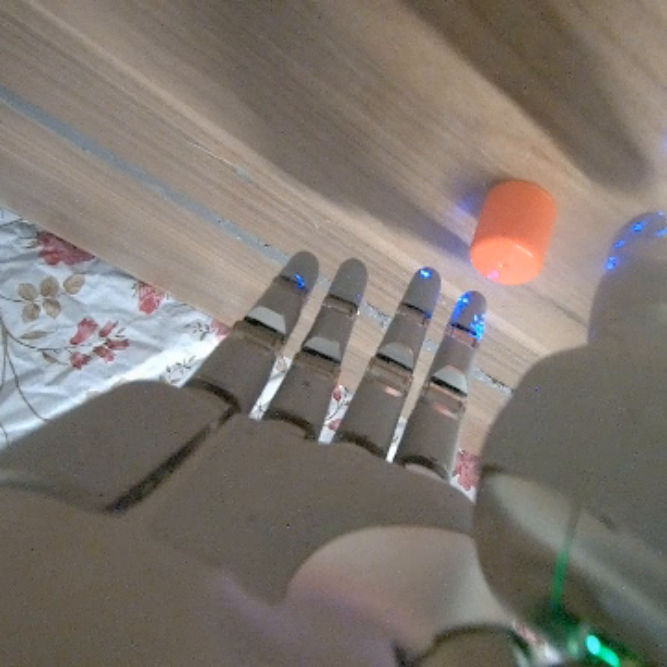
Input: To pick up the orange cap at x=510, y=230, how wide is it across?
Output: 2.6 centimetres
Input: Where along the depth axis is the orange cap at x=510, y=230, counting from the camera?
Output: 14.4 centimetres
